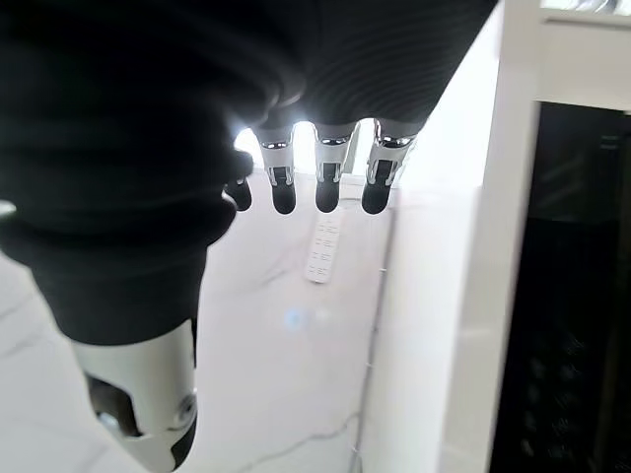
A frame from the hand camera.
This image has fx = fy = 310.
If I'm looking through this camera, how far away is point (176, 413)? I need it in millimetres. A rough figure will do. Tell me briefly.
From the lens, point (176, 413) is about 80mm away.
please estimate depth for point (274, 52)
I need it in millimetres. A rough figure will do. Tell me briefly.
Measured from the camera, point (274, 52) is 55mm away.
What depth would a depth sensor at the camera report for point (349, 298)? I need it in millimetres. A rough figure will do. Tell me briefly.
The distance from the camera to point (349, 298) is 865mm.
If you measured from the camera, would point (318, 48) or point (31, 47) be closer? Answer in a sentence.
Between point (318, 48) and point (31, 47), the one more in the foreground is point (31, 47).
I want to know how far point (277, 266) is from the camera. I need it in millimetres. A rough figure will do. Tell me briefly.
Along the camera's viewing axis, point (277, 266) is 905mm out.
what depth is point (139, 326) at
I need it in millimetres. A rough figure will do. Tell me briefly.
The image puts point (139, 326) at a depth of 66mm.
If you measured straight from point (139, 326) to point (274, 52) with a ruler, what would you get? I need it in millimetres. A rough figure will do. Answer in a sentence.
In the real scene, point (139, 326) and point (274, 52) are separated by 60mm, point to point.
